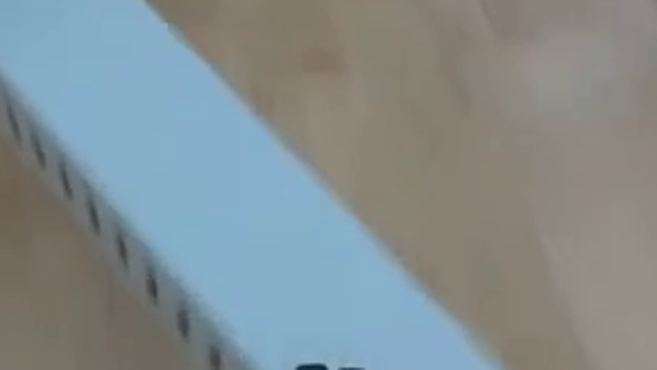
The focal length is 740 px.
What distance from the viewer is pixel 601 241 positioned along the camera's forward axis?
290mm

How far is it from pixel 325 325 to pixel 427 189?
0.345 feet

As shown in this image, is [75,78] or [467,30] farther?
[467,30]

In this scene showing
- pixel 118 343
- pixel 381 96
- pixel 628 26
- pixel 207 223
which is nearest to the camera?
pixel 207 223

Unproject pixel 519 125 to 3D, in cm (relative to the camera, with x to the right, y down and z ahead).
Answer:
(7.6, -2.3, 31.1)

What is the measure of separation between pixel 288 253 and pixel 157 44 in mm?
80

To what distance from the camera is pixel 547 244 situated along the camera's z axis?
28.5 centimetres

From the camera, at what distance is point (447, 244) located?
27.5 centimetres

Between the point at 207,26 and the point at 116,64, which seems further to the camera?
the point at 207,26

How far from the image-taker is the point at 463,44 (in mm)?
326

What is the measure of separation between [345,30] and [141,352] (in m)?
0.162

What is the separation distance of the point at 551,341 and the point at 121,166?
161 mm

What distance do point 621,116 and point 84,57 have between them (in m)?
0.220

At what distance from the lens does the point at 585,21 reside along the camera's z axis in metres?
0.347

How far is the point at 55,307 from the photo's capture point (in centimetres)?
23.1

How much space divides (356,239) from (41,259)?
109 mm

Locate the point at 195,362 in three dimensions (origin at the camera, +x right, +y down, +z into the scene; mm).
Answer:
(-42, 56, 226)

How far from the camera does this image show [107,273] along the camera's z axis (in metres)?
0.240

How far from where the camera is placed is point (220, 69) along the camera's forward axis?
0.295 metres

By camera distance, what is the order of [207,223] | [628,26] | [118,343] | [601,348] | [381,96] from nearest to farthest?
[207,223] < [118,343] < [601,348] < [381,96] < [628,26]

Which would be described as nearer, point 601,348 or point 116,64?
point 116,64

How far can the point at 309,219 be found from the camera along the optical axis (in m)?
0.209

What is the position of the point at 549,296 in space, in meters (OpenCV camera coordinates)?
(0.079, 0.041, 0.274)
